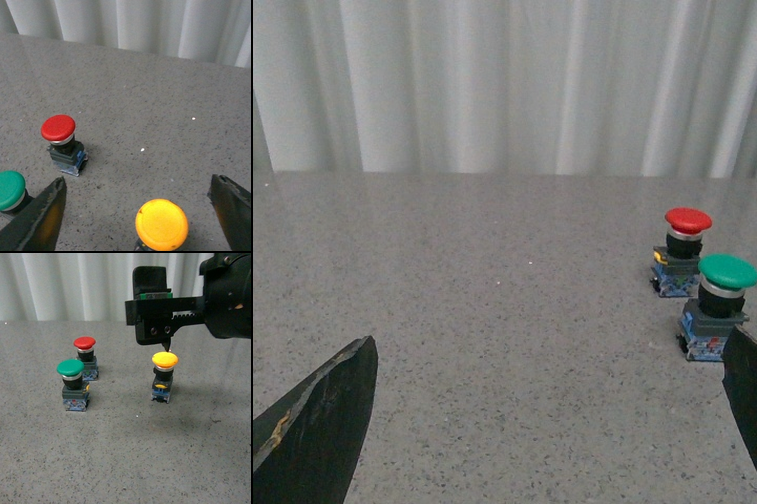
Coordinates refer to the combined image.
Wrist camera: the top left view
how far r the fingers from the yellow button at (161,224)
The yellow button at (161,224) is located 82 millimetres from the end effector's fingertips.

